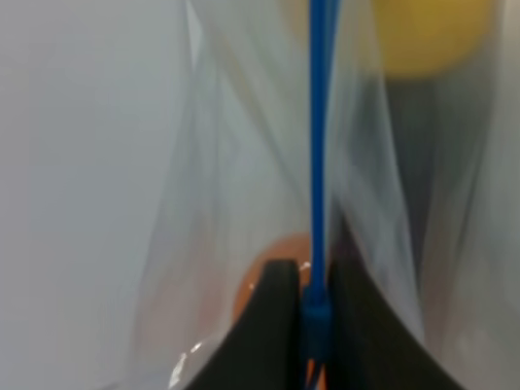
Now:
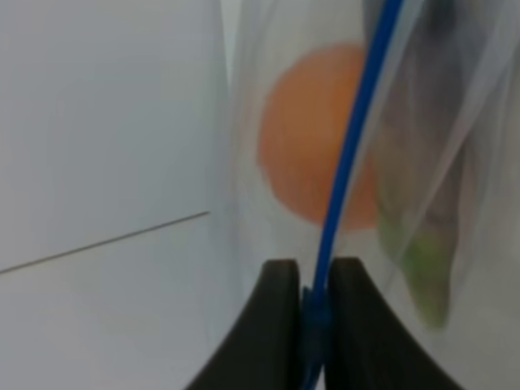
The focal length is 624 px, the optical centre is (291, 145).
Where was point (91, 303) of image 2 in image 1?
out of view
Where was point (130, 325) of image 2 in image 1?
out of view
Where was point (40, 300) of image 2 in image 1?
out of view
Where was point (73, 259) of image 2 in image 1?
out of view
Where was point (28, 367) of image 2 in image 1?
out of view
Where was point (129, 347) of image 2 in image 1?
out of view
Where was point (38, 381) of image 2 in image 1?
out of view
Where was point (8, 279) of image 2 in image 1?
out of view
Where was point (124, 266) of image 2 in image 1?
out of view
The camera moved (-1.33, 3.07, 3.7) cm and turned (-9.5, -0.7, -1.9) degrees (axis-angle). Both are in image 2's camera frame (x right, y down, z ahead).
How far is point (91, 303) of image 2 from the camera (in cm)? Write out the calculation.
In image 1: out of view, so can't triangulate
Depth by eye ≈ 50.8 cm
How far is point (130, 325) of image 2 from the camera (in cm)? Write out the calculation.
In image 1: out of view, so can't triangulate
Depth by eye ≈ 52.4 cm
